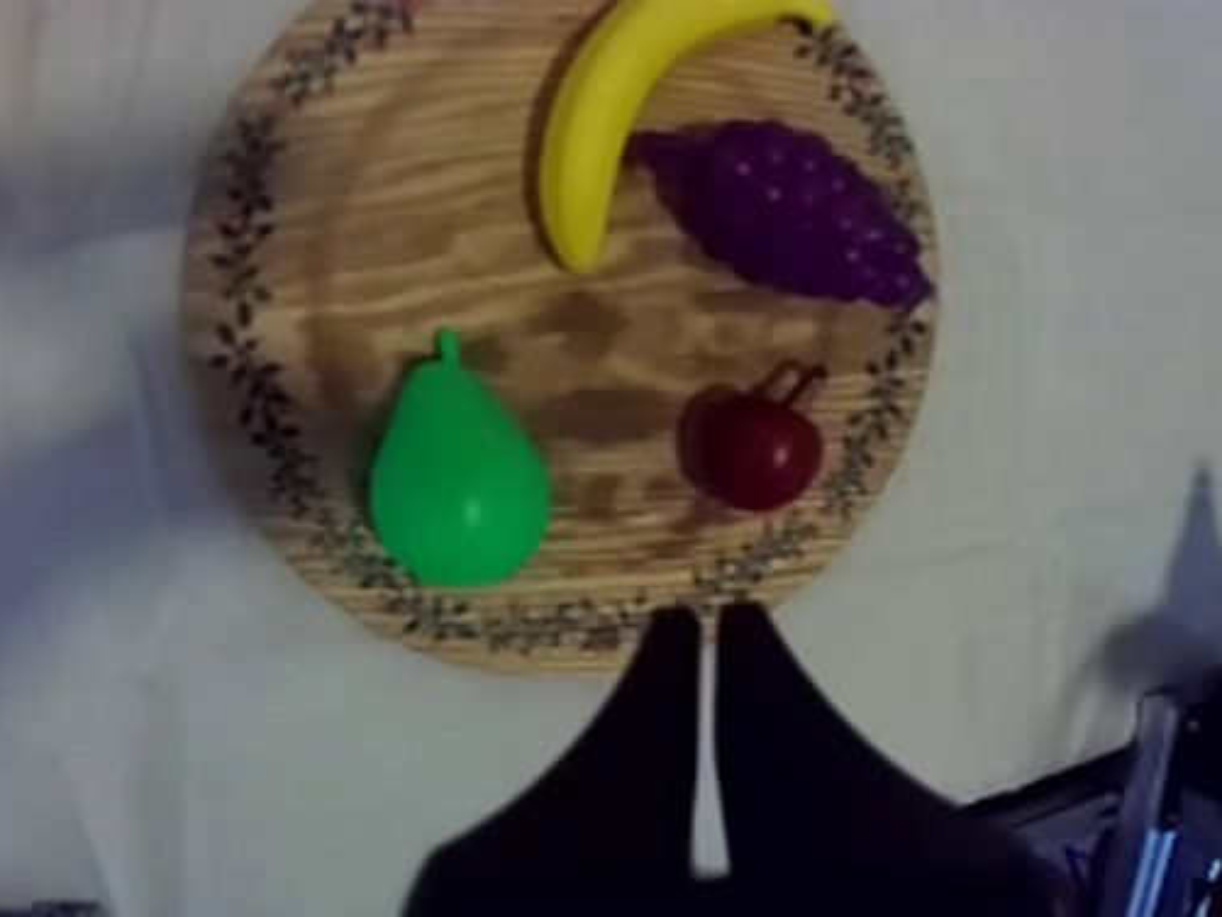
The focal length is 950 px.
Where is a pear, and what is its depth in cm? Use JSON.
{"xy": [457, 476], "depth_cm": 33.6}
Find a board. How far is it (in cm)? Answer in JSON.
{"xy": [410, 218], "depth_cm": 36.6}
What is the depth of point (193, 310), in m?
0.34
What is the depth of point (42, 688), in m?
0.34
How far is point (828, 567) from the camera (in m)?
0.46
